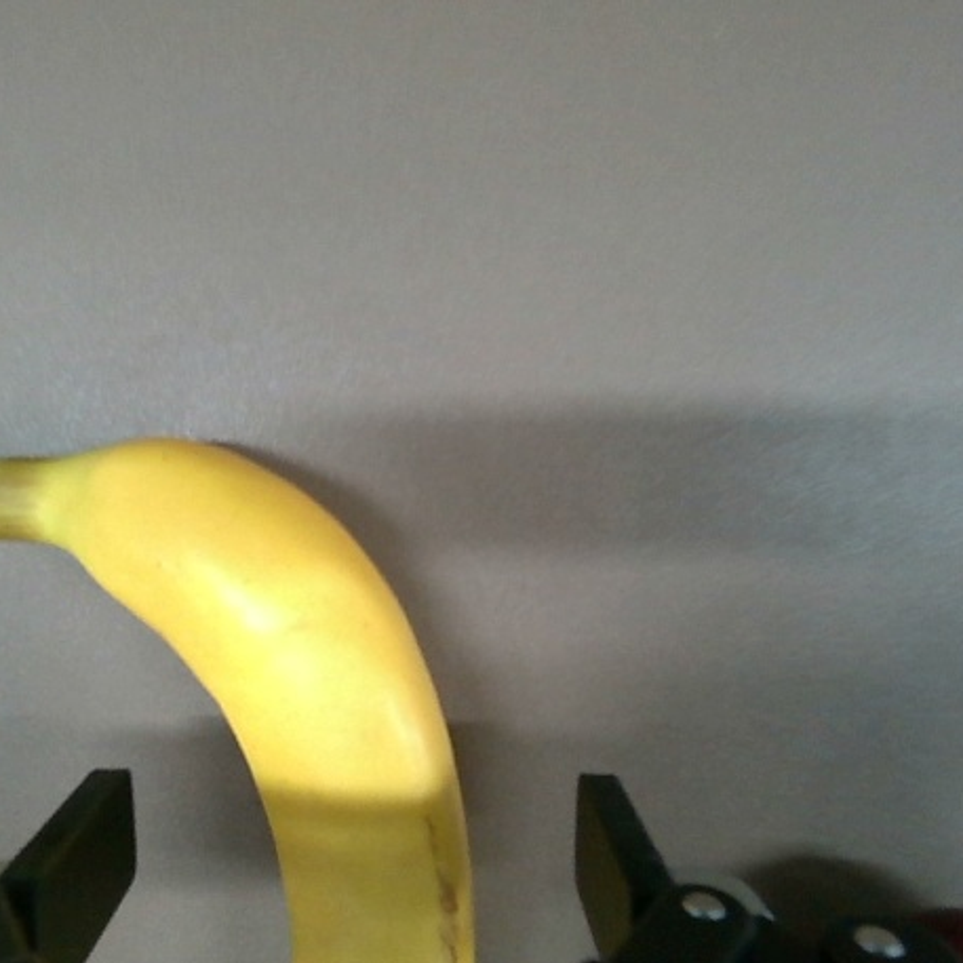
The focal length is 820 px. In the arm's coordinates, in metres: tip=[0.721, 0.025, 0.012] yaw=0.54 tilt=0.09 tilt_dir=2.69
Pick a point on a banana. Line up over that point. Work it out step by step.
Banana: at (218, 553)
Going straight down, the gripper lands at: (353, 823)
Offset right in the image ≈ -0.022 m
Offset up in the image ≈ 0.056 m
Image right, in the arm's axes = (cos(yaw), sin(yaw)) = (cos(0.54), sin(0.54)) = (0.858, 0.514)
Image up, in the arm's axes = (-sin(yaw), cos(yaw)) = (-0.514, 0.858)
Move = offset right * image right + offset up * image up = -0.022 * (0.858, 0.514) + 0.056 * (-0.514, 0.858) = (-0.048, 0.037) m
Goal = tip + move = (0.721, 0.025) + (-0.048, 0.037) = (0.673, 0.062) m
Length of the move = sqrt((-0.048)^2 + 0.037^2) = 0.061 m
Lined up before the move (within 0.02 m)? 0.061 >= 0.02, so no
